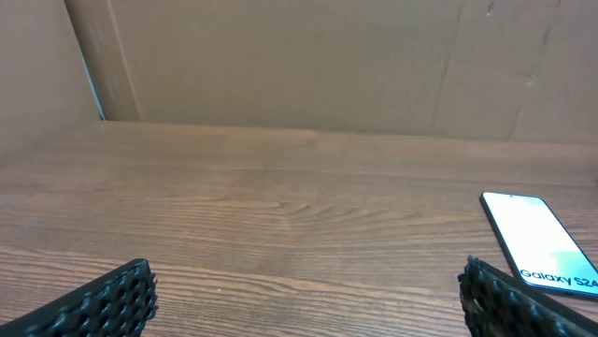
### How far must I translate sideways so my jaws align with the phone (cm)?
right 25.4

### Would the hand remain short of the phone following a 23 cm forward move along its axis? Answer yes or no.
no

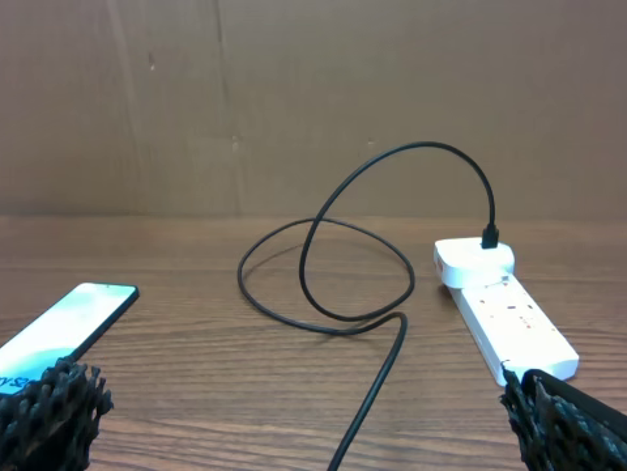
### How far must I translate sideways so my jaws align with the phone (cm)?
left 23.6

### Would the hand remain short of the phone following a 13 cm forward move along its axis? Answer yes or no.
yes

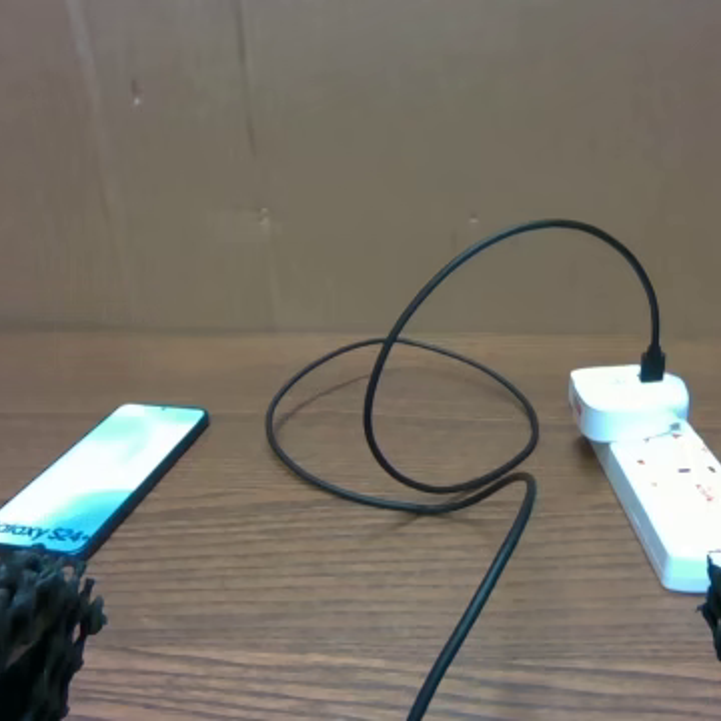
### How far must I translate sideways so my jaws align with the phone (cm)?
left 20.6

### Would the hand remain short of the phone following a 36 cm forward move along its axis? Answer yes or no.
no

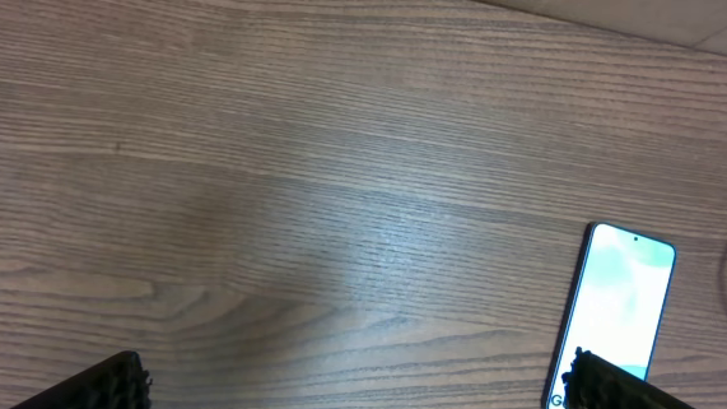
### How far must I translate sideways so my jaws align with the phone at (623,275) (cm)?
right 22.1

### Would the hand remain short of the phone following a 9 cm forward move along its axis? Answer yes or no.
yes

